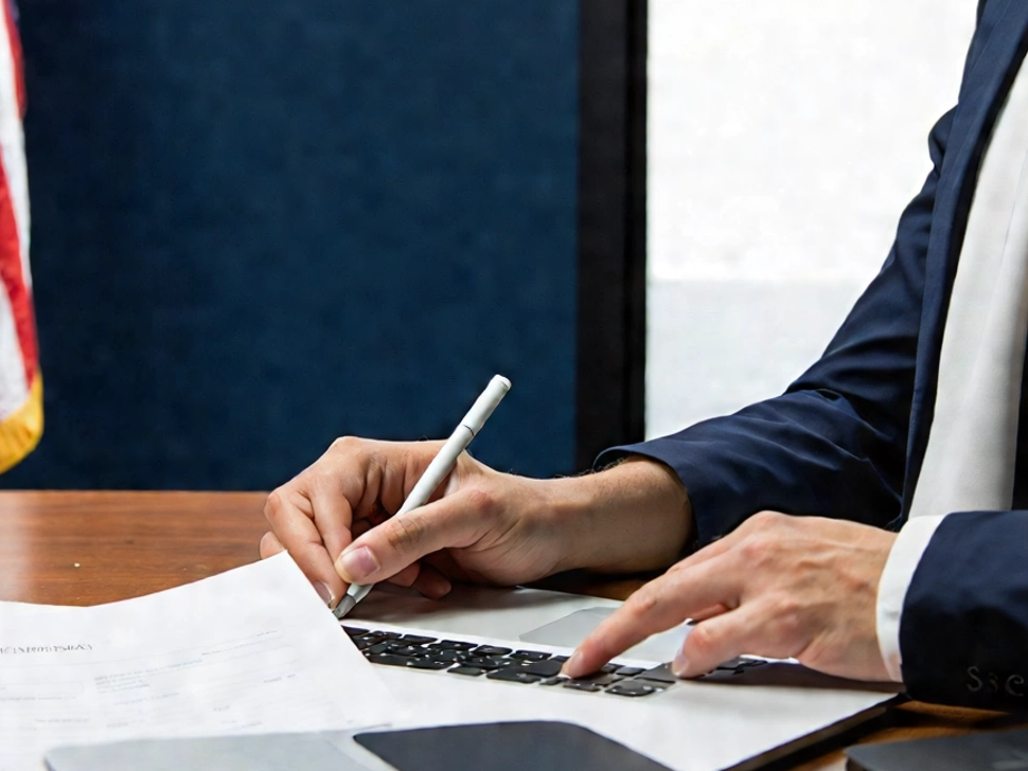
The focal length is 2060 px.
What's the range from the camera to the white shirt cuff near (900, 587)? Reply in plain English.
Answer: 37.8 inches.
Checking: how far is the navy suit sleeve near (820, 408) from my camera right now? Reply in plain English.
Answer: It's roughly 56.3 inches from the lens.
